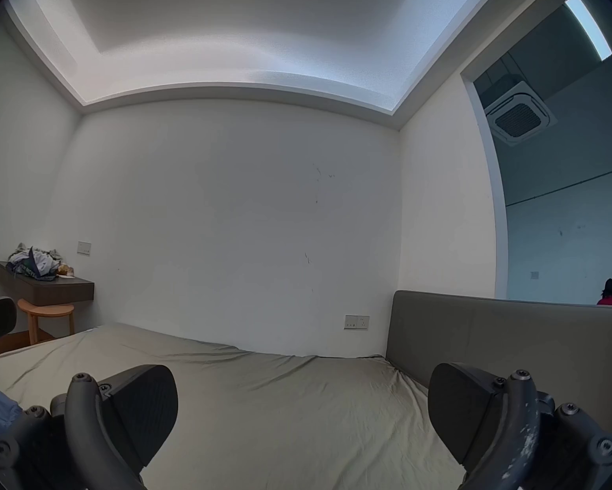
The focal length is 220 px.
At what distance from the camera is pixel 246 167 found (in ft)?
4.905

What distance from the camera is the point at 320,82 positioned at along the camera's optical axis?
1.603 metres

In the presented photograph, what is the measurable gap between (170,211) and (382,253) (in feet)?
5.045

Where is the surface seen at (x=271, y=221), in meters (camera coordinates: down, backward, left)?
(-0.157, -1.469, 0.227)

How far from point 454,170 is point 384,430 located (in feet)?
4.331

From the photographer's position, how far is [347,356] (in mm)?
1417

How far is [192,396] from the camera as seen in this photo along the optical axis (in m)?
0.669

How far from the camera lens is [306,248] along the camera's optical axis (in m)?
1.479

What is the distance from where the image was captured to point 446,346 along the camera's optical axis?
859mm

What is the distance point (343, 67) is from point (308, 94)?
0.497 metres

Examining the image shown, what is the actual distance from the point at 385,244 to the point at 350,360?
0.851 meters

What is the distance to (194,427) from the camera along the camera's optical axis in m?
0.490

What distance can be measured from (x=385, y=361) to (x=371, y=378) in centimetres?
34.6

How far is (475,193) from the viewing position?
899mm

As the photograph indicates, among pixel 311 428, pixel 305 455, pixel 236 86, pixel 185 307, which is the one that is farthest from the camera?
pixel 236 86

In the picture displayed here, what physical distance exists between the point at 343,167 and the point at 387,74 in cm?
100.1

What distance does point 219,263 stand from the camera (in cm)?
138.0

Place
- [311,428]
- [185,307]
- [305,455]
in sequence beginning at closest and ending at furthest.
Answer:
[305,455]
[311,428]
[185,307]

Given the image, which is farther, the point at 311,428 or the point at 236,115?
the point at 236,115

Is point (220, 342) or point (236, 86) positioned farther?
point (236, 86)

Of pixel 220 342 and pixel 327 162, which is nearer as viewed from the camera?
pixel 220 342

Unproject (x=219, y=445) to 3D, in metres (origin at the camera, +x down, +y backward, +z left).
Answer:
(0.577, -0.440, 0.254)

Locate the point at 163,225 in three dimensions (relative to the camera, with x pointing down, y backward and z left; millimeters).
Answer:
(-144, -1353, 987)
